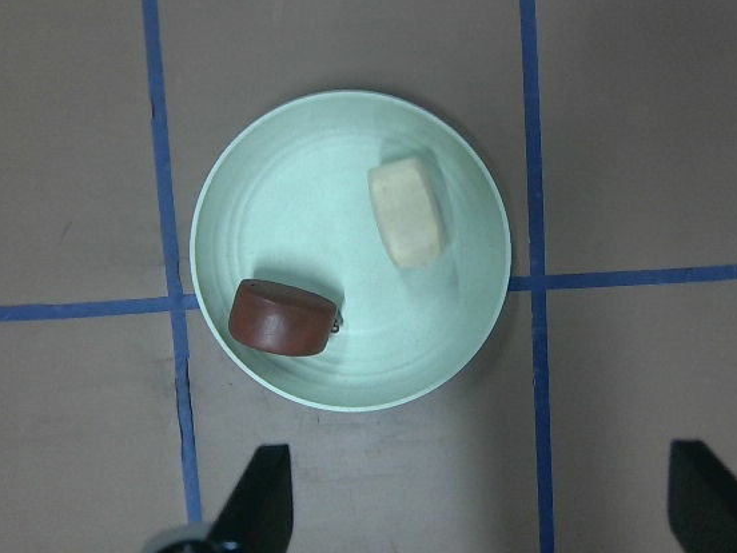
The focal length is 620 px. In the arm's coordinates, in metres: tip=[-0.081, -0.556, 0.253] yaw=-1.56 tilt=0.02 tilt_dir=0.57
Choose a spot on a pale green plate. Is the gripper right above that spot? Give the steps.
Pale green plate: at (283, 209)
Going straight down, the gripper lands at: (452, 289)
Error right in the picture ≈ -0.109 m
Error up in the picture ≈ 0.053 m
Picture right, in the arm's axes = (cos(yaw), sin(yaw)) = (cos(-1.56), sin(-1.56)) = (0.011, -1.000)
Picture up, in the arm's axes = (-sin(yaw), cos(yaw)) = (1.000, 0.011)
Move = error right · picture right + error up · picture up = -0.109 · (0.011, -1.000) + 0.053 · (1.000, 0.011) = (0.052, 0.110) m
Goal = tip + move = (-0.081, -0.556) + (0.052, 0.110) = (-0.029, -0.446) m
Distance to move = √(0.052² + 0.110²) = 0.122 m
Lined up (within 0.02 m)? 0.122 ≥ 0.02, so no
